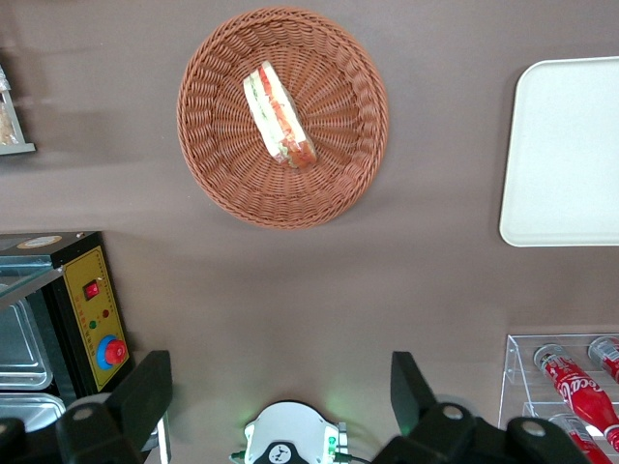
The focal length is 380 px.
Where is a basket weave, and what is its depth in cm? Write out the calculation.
Location: (330, 76)
Opposite edges: (177, 118), (387, 118)
Size in the image = 387 - 177 = 210 px
Actual size ≈ 29.1 cm
Distance = focal length * actual size / size in the image = 380 * 29.1 / 210 = 52.7 cm
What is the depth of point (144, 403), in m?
0.12
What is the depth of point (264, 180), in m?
0.58
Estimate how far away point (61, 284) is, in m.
0.56
